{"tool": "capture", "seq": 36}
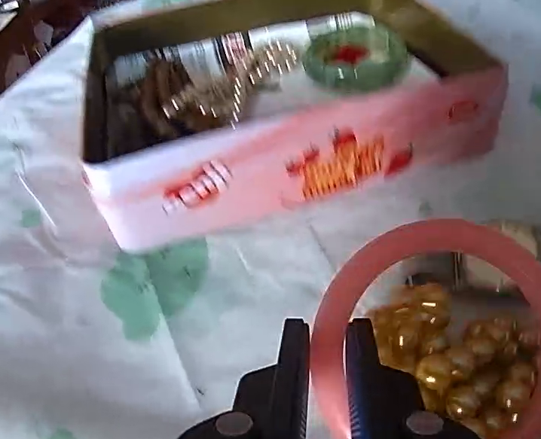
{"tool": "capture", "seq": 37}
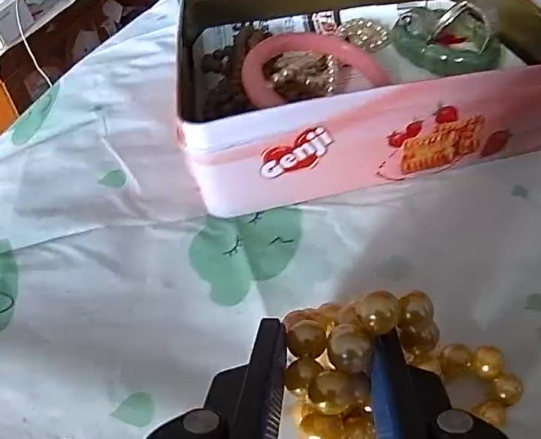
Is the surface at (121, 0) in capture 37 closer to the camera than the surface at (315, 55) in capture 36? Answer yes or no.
No.

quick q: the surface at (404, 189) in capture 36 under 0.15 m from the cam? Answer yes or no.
No.

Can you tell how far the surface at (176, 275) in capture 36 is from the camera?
0.185 m.

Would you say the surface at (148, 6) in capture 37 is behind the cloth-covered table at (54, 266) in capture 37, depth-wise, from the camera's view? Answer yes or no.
Yes.

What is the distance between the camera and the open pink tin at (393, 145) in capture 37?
0.181 m.

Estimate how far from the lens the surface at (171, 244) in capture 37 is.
0.186 m.

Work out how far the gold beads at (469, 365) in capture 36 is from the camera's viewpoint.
0.130 m.

